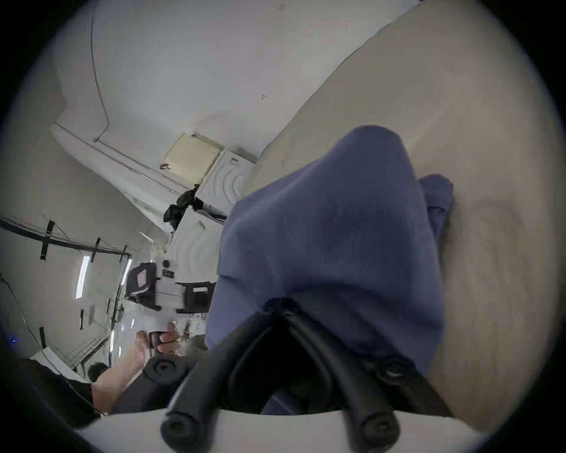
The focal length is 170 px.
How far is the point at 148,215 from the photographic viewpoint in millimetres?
2381

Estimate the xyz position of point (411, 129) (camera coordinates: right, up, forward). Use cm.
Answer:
(10.2, 7.8, 9.3)

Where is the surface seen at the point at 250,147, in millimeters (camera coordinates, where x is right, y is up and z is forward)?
(-311, 765, 1477)

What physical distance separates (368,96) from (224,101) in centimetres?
132.0

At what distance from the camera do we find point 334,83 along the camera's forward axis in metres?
0.401

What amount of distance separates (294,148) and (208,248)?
1019mm

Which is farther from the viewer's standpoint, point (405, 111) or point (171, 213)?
point (171, 213)

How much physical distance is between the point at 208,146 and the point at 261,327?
1.760 m

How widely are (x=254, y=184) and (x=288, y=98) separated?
715mm

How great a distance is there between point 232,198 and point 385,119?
51.42 inches

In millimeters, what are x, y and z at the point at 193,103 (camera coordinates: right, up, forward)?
(-794, 1091, 1075)

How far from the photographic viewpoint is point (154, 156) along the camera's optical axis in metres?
1.707

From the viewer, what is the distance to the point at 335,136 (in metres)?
0.211

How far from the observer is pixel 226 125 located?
4.198 feet

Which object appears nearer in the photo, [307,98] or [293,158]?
[293,158]

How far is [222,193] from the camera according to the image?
50.58 inches

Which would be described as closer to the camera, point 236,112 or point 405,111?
point 405,111

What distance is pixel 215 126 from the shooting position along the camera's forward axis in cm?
131.6

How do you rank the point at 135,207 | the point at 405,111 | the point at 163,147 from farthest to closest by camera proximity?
the point at 135,207 → the point at 163,147 → the point at 405,111

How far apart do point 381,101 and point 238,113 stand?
1344mm

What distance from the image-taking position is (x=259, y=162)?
1.111 meters

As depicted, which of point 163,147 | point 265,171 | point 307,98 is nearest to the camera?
point 265,171

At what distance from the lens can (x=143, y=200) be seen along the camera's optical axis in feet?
6.814
